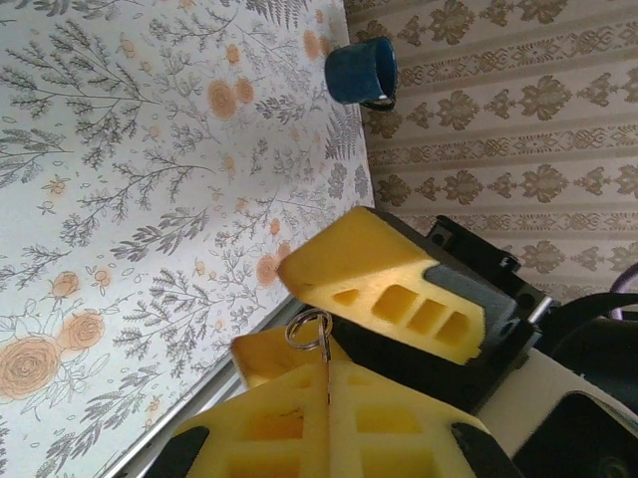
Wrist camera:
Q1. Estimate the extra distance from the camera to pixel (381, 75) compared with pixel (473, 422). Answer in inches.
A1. 21.7

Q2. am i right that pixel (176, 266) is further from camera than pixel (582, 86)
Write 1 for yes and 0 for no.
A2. 0

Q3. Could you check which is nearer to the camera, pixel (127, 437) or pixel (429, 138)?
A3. pixel (127, 437)

